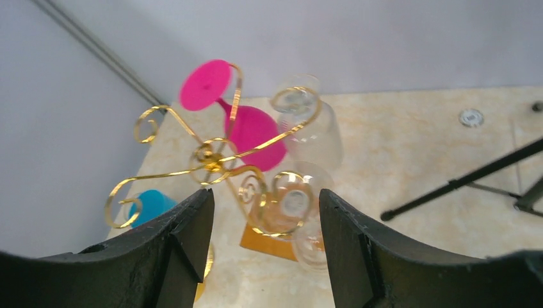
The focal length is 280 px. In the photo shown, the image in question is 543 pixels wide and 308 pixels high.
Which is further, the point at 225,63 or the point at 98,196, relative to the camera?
the point at 98,196

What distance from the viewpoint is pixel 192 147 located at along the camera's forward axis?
2.581ft

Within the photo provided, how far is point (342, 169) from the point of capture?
0.586 metres

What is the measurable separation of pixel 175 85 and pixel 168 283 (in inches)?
33.14

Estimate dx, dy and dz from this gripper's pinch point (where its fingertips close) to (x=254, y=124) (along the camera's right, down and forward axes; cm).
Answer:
(-2.0, -6.3, 23.4)

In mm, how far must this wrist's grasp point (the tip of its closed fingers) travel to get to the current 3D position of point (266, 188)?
88

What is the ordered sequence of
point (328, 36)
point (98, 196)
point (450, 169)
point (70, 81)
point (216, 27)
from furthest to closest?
point (98, 196), point (70, 81), point (216, 27), point (328, 36), point (450, 169)

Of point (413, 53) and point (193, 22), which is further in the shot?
point (193, 22)

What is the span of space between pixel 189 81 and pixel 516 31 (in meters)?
0.529

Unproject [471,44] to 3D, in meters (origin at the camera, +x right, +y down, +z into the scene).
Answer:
(0.358, -0.199, 0.490)

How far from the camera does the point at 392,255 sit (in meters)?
0.063

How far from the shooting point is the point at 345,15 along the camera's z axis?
506mm

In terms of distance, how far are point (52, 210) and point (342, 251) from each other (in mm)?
825

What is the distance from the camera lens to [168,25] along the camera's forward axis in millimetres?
634

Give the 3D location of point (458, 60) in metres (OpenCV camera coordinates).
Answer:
(0.359, -0.182, 0.525)

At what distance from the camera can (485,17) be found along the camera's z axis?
0.445m

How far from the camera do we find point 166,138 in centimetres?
84.8

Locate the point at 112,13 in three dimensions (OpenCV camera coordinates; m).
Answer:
(-0.373, -0.333, 0.640)

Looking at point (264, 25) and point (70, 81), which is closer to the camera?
point (264, 25)

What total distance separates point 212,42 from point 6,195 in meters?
0.568

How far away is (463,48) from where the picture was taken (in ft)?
1.644

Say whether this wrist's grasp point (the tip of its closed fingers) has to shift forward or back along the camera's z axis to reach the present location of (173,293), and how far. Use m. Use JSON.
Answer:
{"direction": "back", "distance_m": 0.061}

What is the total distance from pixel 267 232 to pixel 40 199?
70.8 centimetres

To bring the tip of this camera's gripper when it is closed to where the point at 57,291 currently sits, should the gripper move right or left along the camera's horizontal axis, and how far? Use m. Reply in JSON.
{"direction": "left", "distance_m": 0.031}

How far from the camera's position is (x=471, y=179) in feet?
1.136

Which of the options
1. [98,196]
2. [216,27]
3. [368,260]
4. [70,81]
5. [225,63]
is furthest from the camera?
[98,196]

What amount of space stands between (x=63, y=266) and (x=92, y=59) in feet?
2.887
